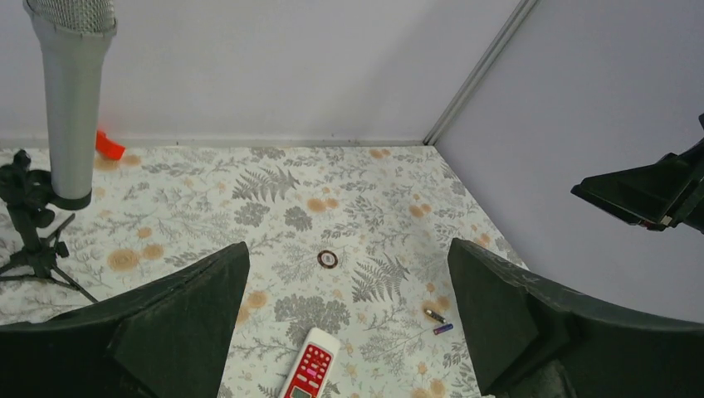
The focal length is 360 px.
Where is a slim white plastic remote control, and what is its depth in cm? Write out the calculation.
Location: (301, 375)
Endpoints: (294, 361), (327, 376)
Apparent span = √((327 − 294)² + (376 − 361)²) = 36 px
True span ≈ 5.3 cm
Depth = focal length × true span / apparent span = 360 × 5.3 / 36 = 53.0 cm
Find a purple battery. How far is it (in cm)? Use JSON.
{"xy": [448, 327], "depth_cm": 67.9}
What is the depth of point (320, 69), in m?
0.756
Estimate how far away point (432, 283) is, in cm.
74.3
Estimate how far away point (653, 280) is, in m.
0.722
